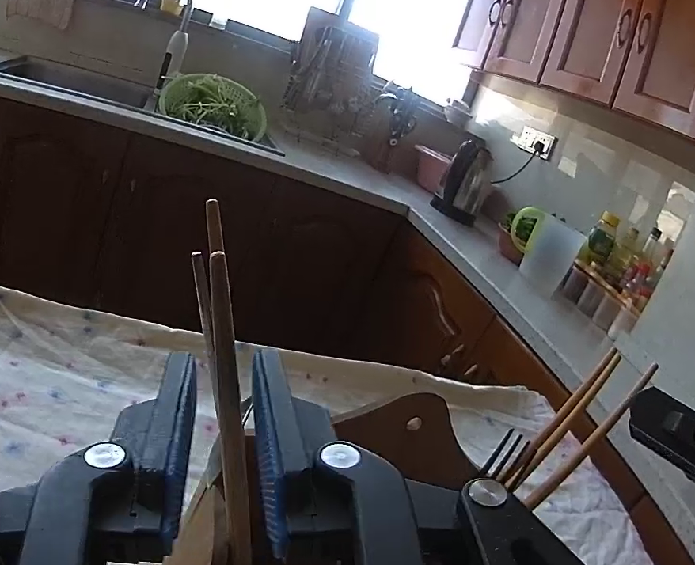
[INFO] measured depth of the spot at pixel column 25, row 290: 105.8 cm.
[INFO] measured depth of the spot at pixel column 442, row 307: 107.3 cm.
[INFO] measured depth of the spot at pixel column 77, row 164: 95.3 cm.
